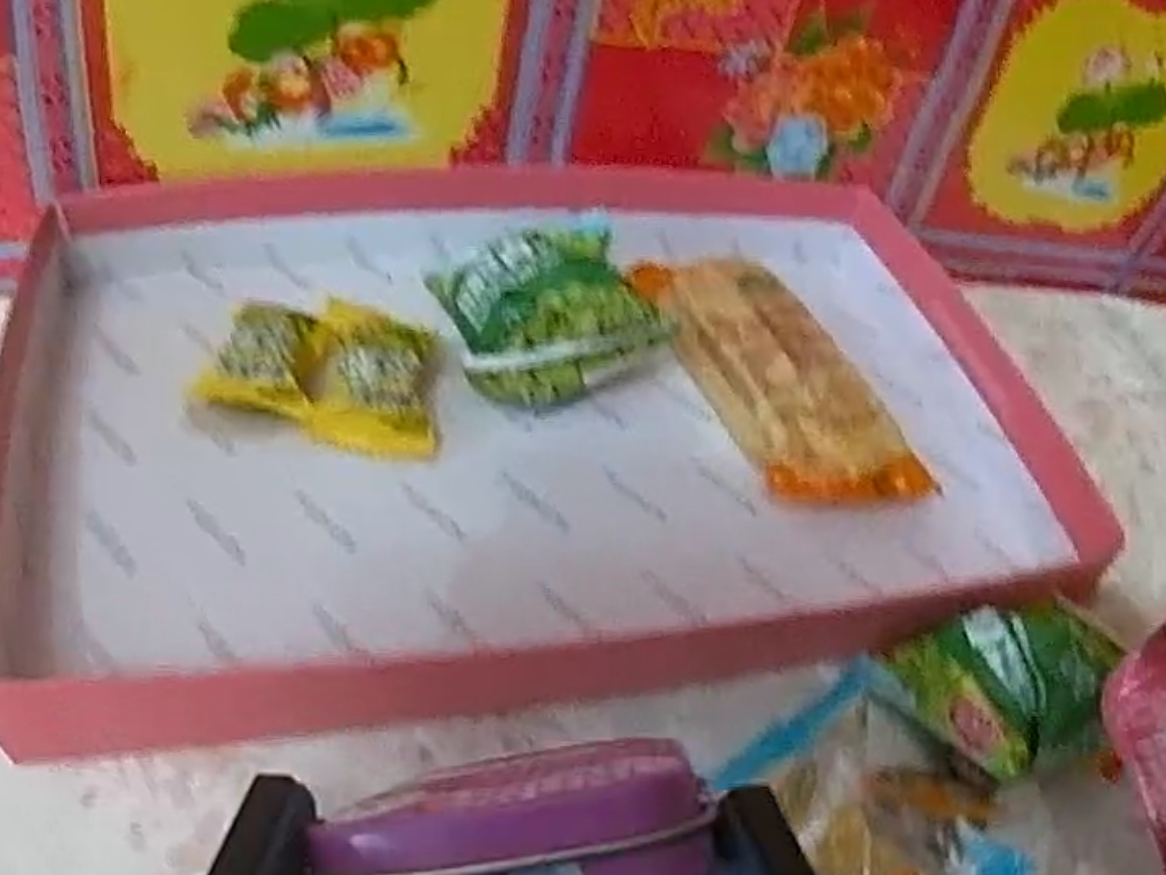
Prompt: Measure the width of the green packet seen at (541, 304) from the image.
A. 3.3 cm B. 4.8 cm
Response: B

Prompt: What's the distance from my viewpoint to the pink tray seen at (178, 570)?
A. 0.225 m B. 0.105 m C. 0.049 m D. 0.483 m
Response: A

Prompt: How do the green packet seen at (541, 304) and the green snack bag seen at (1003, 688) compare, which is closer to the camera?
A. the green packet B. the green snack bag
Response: B

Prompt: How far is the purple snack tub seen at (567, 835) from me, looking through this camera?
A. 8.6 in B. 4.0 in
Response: B

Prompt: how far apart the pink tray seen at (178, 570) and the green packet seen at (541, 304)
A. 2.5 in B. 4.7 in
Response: B

